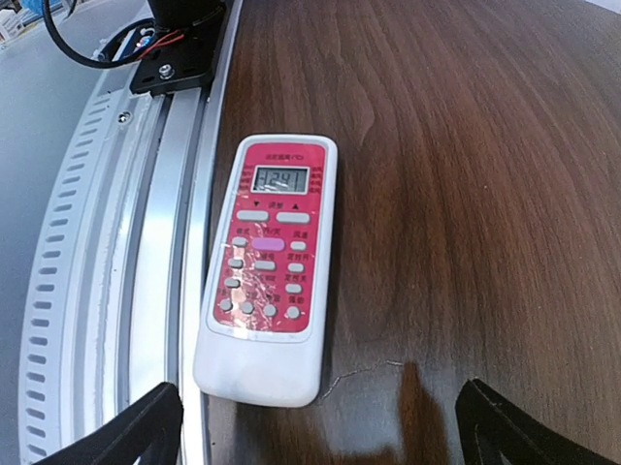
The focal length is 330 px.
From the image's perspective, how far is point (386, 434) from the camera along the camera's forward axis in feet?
0.40

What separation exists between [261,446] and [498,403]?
10.1cm

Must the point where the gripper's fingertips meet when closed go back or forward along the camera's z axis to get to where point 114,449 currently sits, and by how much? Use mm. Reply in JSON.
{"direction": "back", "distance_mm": 38}

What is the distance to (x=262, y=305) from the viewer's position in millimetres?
133

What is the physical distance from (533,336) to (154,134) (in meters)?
0.26

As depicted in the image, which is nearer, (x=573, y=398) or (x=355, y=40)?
(x=573, y=398)

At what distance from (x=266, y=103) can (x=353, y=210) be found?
0.320 ft

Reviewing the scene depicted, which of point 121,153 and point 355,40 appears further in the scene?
point 355,40

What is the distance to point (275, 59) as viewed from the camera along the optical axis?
8.92 inches

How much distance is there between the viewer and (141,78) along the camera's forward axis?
0.21 metres

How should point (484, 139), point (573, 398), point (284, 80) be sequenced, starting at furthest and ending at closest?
point (284, 80) → point (484, 139) → point (573, 398)

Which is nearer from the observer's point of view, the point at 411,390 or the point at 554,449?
the point at 554,449

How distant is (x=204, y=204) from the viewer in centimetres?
17.4

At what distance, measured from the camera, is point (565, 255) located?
0.15m

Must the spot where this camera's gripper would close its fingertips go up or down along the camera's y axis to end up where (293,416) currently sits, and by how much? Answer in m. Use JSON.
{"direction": "down", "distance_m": 0.026}

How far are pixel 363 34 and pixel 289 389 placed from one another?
0.26 meters

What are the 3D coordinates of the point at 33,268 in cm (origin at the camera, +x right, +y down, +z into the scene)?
(-18.3, 2.5, 15.8)

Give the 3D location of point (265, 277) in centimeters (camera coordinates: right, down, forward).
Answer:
(-2.1, 2.0, 13.8)

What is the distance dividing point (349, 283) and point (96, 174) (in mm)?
178

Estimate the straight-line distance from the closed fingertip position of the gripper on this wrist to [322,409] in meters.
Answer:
0.04

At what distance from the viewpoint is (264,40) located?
24.0 cm

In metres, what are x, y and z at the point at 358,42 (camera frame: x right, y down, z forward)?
(0.035, -0.151, 0.232)

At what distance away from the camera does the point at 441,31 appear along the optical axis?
24.0 centimetres

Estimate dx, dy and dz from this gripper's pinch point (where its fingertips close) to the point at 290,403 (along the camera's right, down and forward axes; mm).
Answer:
(-12, 15, 28)

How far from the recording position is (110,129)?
0.667ft

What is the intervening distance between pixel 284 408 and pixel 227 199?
0.10 m

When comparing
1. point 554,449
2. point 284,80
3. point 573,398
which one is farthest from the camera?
point 284,80
